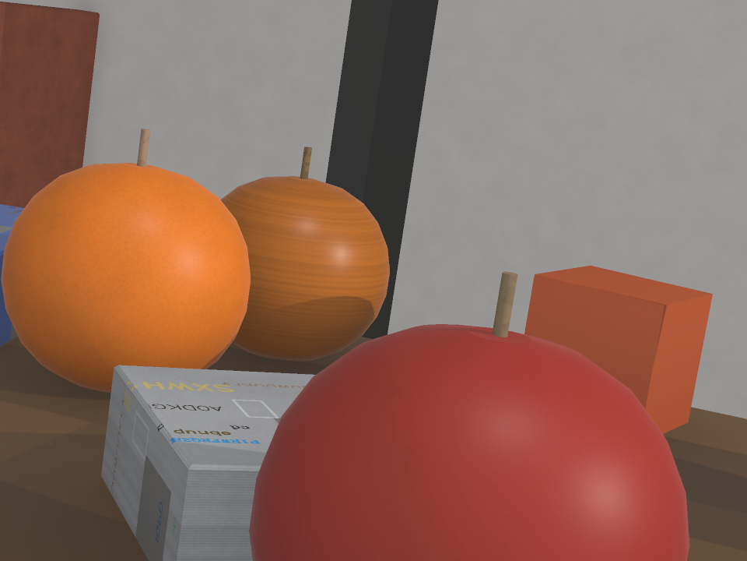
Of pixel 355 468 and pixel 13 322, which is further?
pixel 13 322

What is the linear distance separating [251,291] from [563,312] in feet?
0.313

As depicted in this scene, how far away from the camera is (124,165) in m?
0.398

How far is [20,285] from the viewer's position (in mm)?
383

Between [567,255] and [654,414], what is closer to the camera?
[654,414]

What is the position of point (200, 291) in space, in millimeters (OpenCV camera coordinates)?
(-45, 3, 382)

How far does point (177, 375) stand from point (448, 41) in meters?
2.883

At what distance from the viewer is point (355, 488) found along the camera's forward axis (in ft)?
0.690

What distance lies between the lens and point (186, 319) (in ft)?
1.252

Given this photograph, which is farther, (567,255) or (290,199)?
(567,255)

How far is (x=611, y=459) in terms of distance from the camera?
21.3 cm

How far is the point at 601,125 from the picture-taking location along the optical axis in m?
3.146

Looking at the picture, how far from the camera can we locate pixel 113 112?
10.687 feet

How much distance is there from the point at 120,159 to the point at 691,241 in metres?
1.279

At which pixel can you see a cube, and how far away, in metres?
[627, 332], 0.434 metres

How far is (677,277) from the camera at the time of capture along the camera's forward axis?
10.434 feet

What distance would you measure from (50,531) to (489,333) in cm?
11.5

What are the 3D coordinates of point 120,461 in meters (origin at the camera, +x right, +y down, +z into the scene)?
(-0.055, 0.039, 0.318)
